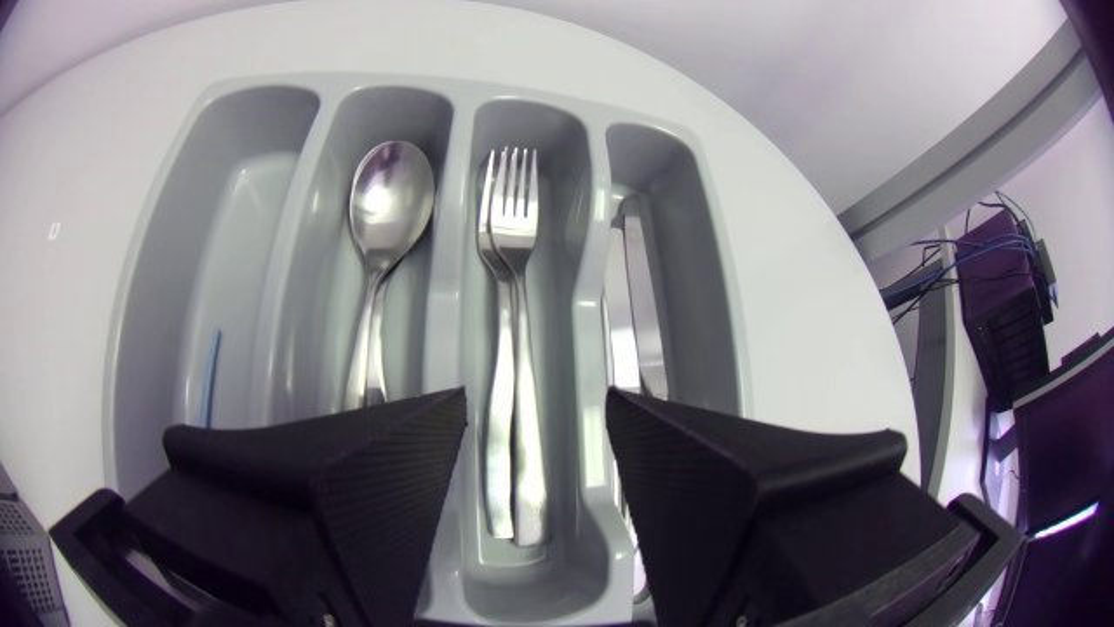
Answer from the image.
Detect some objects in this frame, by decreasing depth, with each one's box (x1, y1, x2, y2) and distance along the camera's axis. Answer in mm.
1. silver knife: [621, 197, 668, 399]; 204 mm
2. silver fork: [489, 148, 548, 547]; 199 mm
3. silver knife: [604, 226, 641, 394]; 198 mm
4. silver spoon: [345, 141, 435, 409]; 179 mm
5. gray cutlery tray: [104, 73, 740, 624]; 169 mm
6. silver fork: [477, 150, 515, 538]; 158 mm

